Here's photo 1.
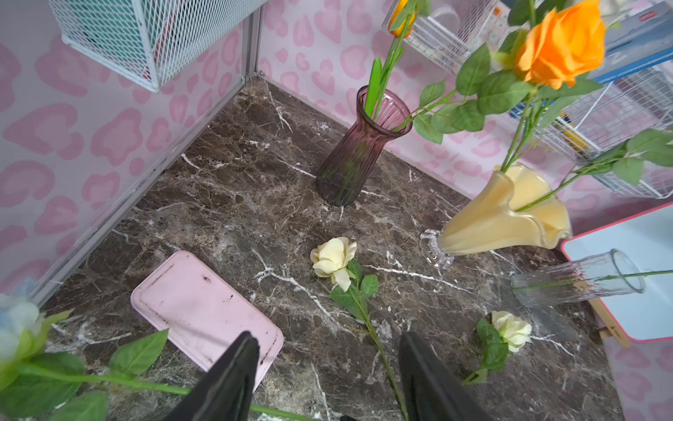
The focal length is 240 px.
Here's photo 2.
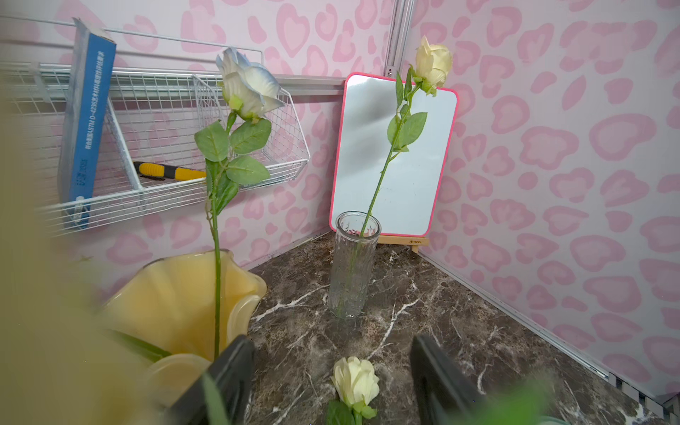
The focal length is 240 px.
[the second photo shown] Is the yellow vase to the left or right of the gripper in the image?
left

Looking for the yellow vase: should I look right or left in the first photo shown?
right

